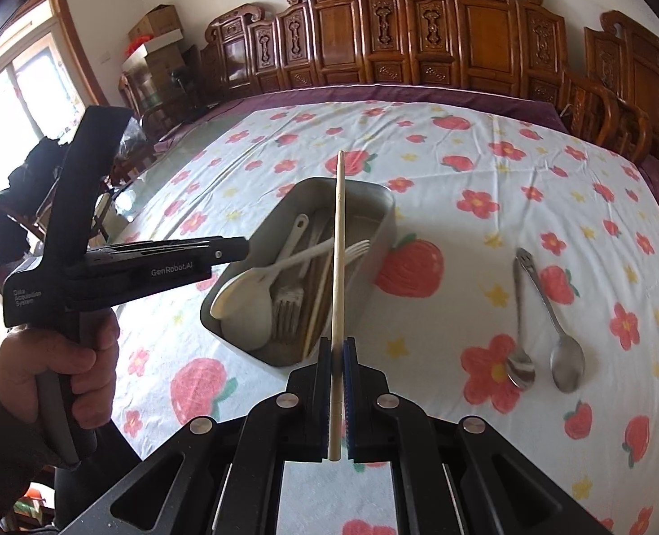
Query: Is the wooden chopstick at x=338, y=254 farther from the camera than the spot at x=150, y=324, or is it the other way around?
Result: the spot at x=150, y=324
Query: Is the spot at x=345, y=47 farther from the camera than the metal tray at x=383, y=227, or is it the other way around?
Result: the spot at x=345, y=47
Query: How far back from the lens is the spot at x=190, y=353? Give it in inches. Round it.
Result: ~10 in
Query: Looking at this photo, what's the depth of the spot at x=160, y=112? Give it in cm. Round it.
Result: ~131 cm
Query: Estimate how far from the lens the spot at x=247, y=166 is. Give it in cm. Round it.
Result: ~50 cm
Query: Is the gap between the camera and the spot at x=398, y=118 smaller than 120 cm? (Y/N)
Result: Y
